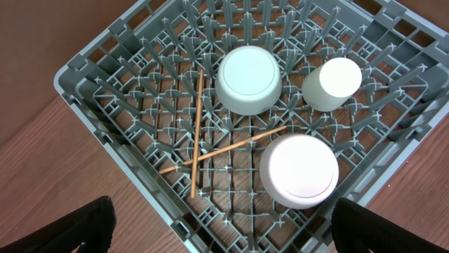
For alignment with the white bowl @ [248, 85], the direction of travel is right.
For alignment with the dish rack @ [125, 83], the direction of travel is left.
For alignment with the chopstick @ [259, 136], the direction of travel is right.
Along the tool axis, the chopstick @ [259, 136] sits beyond the tool tip by 268 mm.
